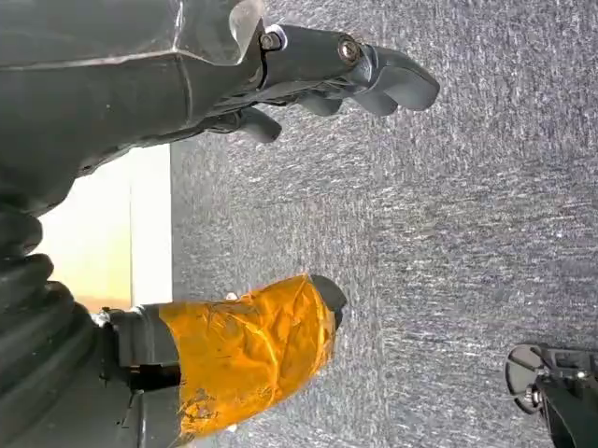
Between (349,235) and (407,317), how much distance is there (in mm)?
200

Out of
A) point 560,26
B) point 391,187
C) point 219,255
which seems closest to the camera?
point 560,26

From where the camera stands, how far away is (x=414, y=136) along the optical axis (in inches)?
27.56

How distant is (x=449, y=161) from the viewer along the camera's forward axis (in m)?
0.647

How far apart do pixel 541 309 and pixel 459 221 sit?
178mm

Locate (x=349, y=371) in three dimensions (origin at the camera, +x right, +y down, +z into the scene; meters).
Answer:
(0.105, 0.302, 0.807)

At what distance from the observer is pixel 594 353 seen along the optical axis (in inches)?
18.17

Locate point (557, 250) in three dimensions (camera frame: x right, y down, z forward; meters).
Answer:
(0.358, 0.037, 0.525)

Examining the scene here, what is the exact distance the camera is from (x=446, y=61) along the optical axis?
2.149ft

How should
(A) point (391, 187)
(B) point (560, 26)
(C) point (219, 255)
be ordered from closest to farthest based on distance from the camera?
(B) point (560, 26)
(A) point (391, 187)
(C) point (219, 255)

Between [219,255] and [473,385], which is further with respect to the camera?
[219,255]

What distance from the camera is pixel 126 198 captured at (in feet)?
4.497

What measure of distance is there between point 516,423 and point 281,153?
71.9 centimetres

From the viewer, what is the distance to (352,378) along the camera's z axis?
80.1cm

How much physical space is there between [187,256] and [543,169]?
1.068 m

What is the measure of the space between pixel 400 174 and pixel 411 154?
0.040 meters

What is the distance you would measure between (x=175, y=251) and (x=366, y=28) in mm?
945

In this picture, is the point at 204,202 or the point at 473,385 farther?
the point at 204,202

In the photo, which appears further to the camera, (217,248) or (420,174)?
(217,248)

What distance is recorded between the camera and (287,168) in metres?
0.957

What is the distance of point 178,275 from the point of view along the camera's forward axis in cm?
136.6

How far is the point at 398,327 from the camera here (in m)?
0.722

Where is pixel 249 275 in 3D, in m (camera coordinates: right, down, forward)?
(-0.129, 0.137, 1.066)
